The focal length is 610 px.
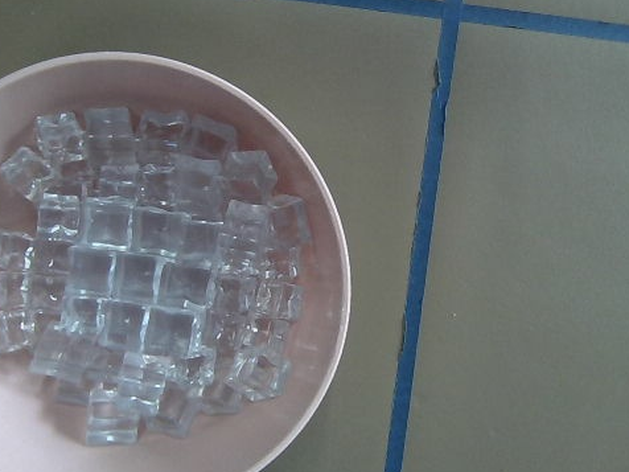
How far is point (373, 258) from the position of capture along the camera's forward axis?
0.363 m

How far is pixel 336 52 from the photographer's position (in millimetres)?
354

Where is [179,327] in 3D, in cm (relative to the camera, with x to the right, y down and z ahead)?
(-6.9, 4.7, 31.7)

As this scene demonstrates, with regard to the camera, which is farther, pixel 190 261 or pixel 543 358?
pixel 543 358

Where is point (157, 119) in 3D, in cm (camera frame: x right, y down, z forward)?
(-8.0, -6.0, 31.6)

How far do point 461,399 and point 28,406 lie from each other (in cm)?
24.1

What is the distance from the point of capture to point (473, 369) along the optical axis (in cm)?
36.6

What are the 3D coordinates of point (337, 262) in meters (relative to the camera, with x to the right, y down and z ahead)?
(0.010, 0.012, 0.276)

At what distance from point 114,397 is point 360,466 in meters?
0.151

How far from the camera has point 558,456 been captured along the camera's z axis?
14.53 inches

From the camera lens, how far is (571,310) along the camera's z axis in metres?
0.362

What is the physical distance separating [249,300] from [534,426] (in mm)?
192

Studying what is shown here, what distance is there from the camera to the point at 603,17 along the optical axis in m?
0.349

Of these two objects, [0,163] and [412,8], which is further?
[412,8]

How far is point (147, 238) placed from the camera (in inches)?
12.39

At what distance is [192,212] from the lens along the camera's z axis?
31.4cm

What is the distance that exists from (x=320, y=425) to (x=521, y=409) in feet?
0.400

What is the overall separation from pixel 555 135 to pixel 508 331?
12.0 cm

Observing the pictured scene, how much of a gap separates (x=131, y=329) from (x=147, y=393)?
3.4cm

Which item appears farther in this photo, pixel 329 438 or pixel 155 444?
pixel 329 438

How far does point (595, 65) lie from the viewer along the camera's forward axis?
13.81 inches
